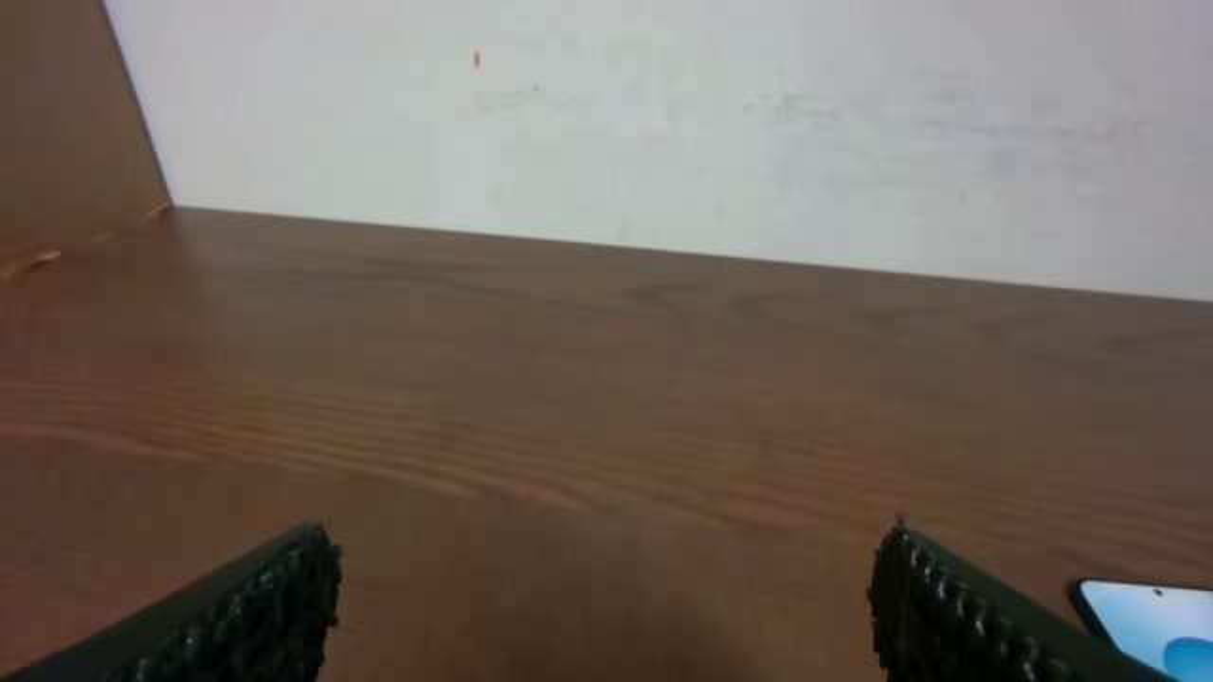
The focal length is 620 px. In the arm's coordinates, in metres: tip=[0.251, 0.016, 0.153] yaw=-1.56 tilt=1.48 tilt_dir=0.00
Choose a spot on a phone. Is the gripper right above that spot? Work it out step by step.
Phone: at (1151, 618)
Going straight down, the gripper lands: below the picture
Offset right in the picture ~ 0.248 m
Offset up in the picture ~ 0.104 m
Picture right, in the arm's axes = (cos(yaw), sin(yaw)) = (cos(-1.56), sin(-1.56)) = (0.011, -1.000)
Picture up, in the arm's axes = (-sin(yaw), cos(yaw)) = (1.000, 0.011)
Move = offset right * picture right + offset up * picture up = 0.248 * (0.011, -1.000) + 0.104 * (1.000, 0.011) = (0.107, -0.247) m
Goal = tip + move = (0.251, 0.016) + (0.107, -0.247) = (0.358, -0.231) m
Length of the move = sqrt(0.107**2 + (-0.247)**2) = 0.269 m
Lined up (within 0.02 m)? 0.269 >= 0.02, so no
